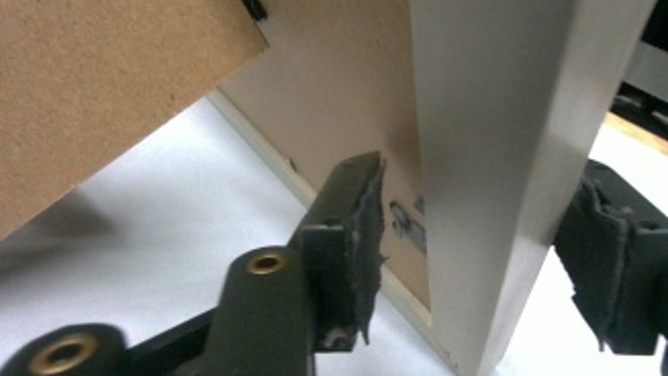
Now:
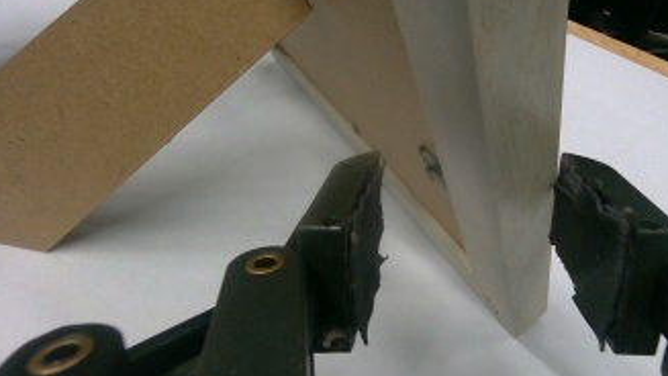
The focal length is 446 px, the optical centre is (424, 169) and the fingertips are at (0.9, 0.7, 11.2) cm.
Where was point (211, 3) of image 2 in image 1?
[139, 31]
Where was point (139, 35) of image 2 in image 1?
[33, 64]
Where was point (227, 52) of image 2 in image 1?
[158, 90]
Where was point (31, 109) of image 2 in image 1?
out of view
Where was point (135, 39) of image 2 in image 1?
[26, 68]
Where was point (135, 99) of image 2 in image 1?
[21, 142]
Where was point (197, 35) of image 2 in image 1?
[117, 68]
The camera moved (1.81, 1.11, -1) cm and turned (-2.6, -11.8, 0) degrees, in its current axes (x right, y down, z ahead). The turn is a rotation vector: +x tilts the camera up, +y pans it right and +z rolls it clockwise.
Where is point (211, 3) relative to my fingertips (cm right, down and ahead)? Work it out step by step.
In image 1: (139, 31)
Lens distortion: small
With the camera's turn undone = (139, 31) rotated by (2.6, 11.8, 0) degrees = (252, 23)
Shift in x = 252 - 211 = 41 px
Pixels from centre = 252 - 424 = -172 px
Depth = (focal length × move right - pixels from centre × move ahead) / shift = (446 × 1.81 - (-172) × (-1)) / 41 = (807.26 - 172) / 41 = 635.26 / 41 = 15.5 cm
Right of the camera = (x - centre x) × depth / focal length = (211 - 424) × 15.5 / 446 = -7.4 cm
Down from the camera = (y - centre y) × depth / focal length = (3 - 169) × 15.5 / 446 = -5.8 cm
From the fingertips = (right, down, depth) - fingertips = (-7.4, -5.8, 15.5) - (0.9, 0.7, 11.2) = (-8.3, -6.5, 4.3) cm
Between the fingers? no
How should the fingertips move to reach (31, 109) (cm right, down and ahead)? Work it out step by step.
In image 1: out of view, so can't triangulate
Depth by eye ≈ 16.6 cm
Right of the camera ≈ -14.8 cm
Down from the camera ≈ -2.3 cm
From the fingertips = (right, down, depth) - fingertips = (-14.8, -2.3, 16.6) - (0.9, 0.7, 11.2) = (-15.7, -3.0, 5.4) cm
Between the fingers? no
